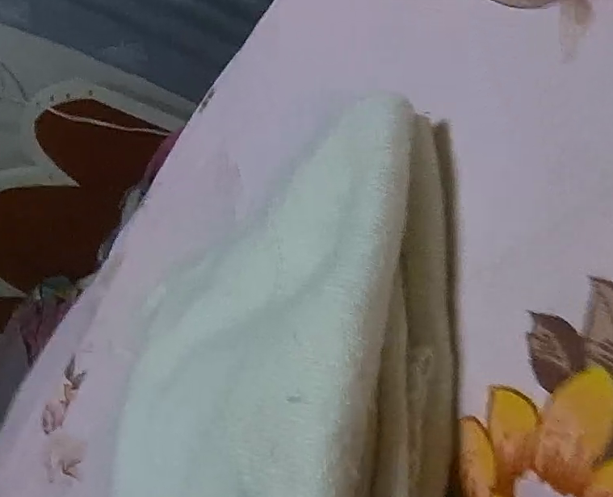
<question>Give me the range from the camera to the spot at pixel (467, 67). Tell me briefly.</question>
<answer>In this image, the depth of the spot at pixel (467, 67) is roughly 20.3 centimetres.</answer>
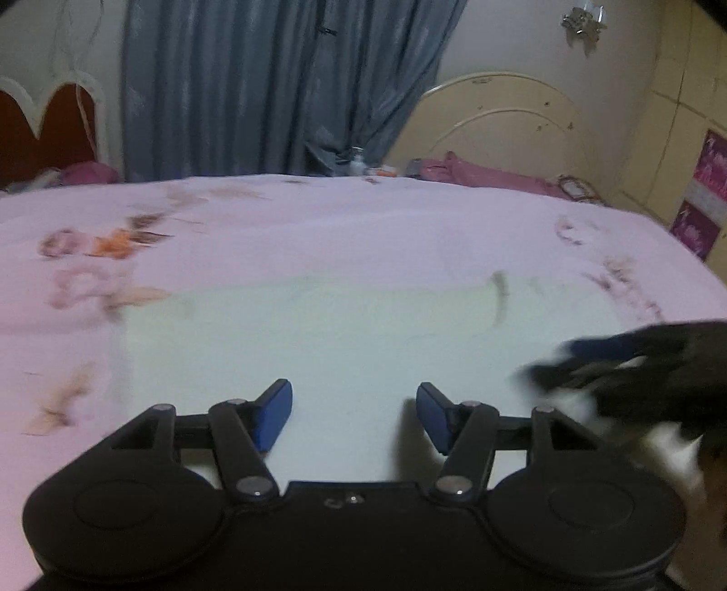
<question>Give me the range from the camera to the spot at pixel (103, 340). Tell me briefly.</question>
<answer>In this image, the depth of the spot at pixel (103, 340) is roughly 15.7 centimetres.</answer>
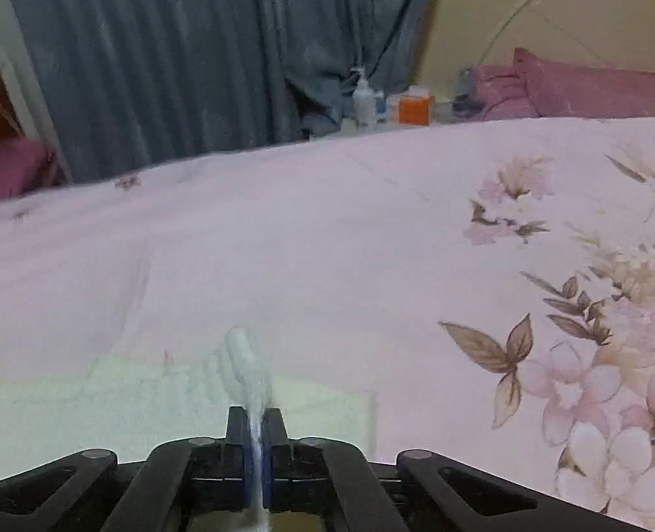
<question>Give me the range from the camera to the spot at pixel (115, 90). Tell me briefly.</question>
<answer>In this image, the depth of the spot at pixel (115, 90) is roughly 128.0 centimetres.</answer>
